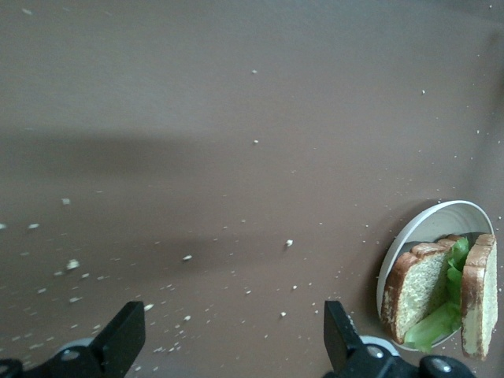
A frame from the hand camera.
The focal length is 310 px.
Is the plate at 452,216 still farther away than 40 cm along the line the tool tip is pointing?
no
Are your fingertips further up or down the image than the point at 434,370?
up
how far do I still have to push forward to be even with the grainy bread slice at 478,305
approx. 14.6 cm
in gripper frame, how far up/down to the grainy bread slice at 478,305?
6.9 cm down
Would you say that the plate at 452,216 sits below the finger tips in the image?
no
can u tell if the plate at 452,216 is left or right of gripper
right
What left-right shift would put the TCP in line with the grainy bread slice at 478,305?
24.3 cm to the right
